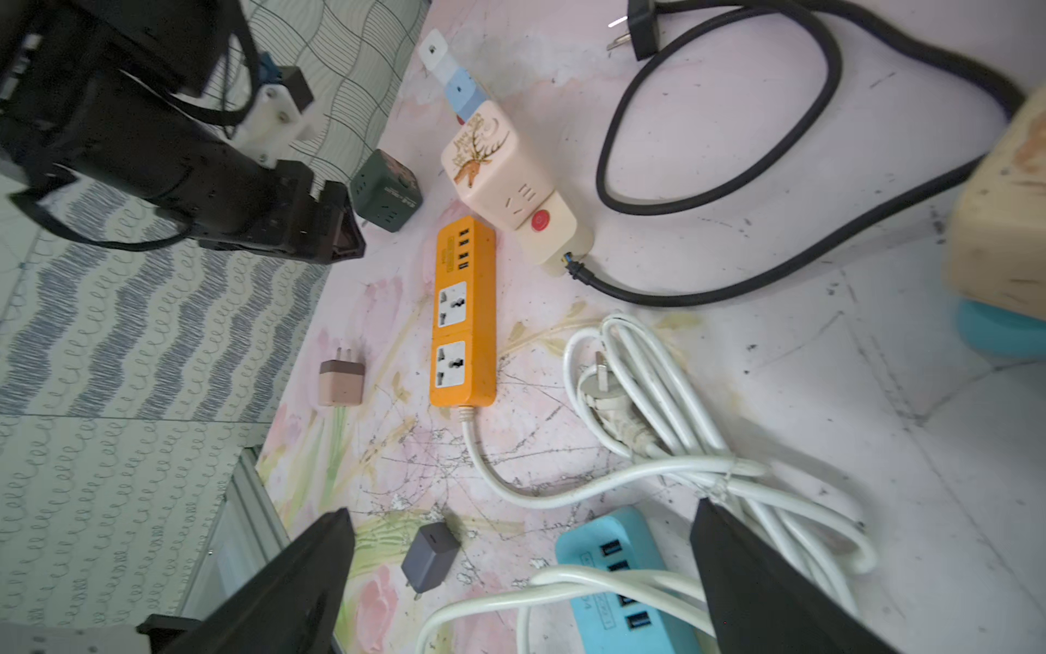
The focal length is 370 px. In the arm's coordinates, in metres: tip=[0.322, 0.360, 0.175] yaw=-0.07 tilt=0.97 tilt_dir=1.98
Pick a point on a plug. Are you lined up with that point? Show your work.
Plug: at (339, 371)
Where the gripper would land, going straight down: (668, 496)
Gap right in the image: about -0.324 m
Gap up in the image: about 0.106 m
Image right, in the arm's axes = (cos(yaw), sin(yaw)) = (cos(-0.07), sin(-0.07)) = (0.998, -0.070)
Image up, in the arm's axes = (-sin(yaw), cos(yaw)) = (0.070, 0.998)
Move = gap right * image right + gap up * image up = -0.324 * (0.998, -0.070) + 0.106 * (0.070, 0.998) = (-0.316, 0.128) m
Goal = tip + move = (0.322, 0.360) + (-0.316, 0.128) = (0.006, 0.488) m
Length of the move = sqrt((-0.316)^2 + 0.128^2) = 0.341 m
Lined up (within 0.02 m)? 0.341 >= 0.02, so no
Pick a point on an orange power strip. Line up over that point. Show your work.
Orange power strip: at (463, 385)
Where the gripper would land, going straight down: (668, 496)
Gap right in the image: about -0.140 m
Gap up in the image: about 0.072 m
Image right, in the arm's axes = (cos(yaw), sin(yaw)) = (cos(-0.07), sin(-0.07)) = (0.998, -0.070)
Image up, in the arm's axes = (-sin(yaw), cos(yaw)) = (0.070, 0.998)
Move = gap right * image right + gap up * image up = -0.140 * (0.998, -0.070) + 0.072 * (0.070, 0.998) = (-0.135, 0.082) m
Goal = tip + move = (0.322, 0.360) + (-0.135, 0.082) = (0.187, 0.442) m
Length of the move = sqrt((-0.135)^2 + 0.082^2) = 0.158 m
Already lined up (within 0.02 m)? 0.158 >= 0.02, so no
